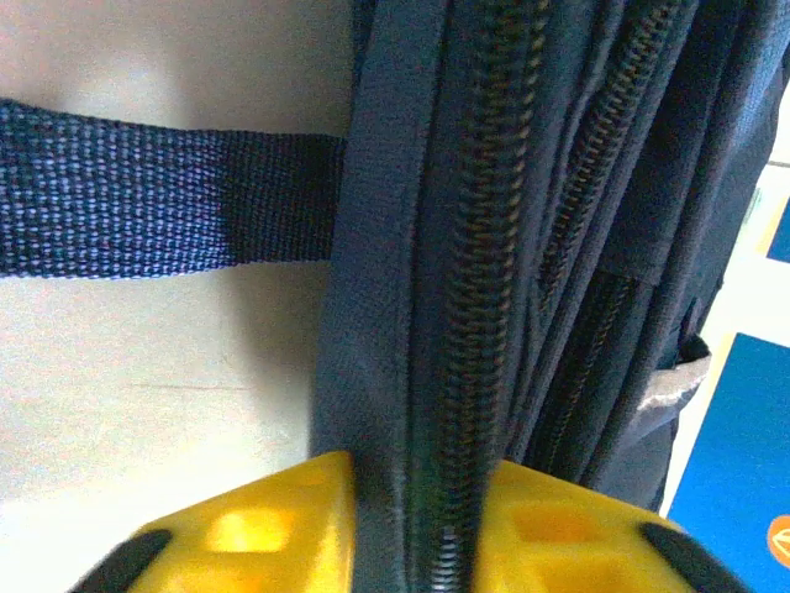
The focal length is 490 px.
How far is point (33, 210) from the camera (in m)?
0.067
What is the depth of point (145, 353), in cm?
8.7
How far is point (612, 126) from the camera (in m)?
0.080
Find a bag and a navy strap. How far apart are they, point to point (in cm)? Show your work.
Bag: pixel (531, 200), depth ≈ 6.3 cm
Navy strap: pixel (105, 198), depth ≈ 7.3 cm
Offset in the image plane ≈ 6.2 cm
Depth offset = 7.3 - 6.3 = 1.0 cm
Distance = √(offset in the image plane² + depth offset²) = √(6.2² + 1.0²) = 6.3 cm
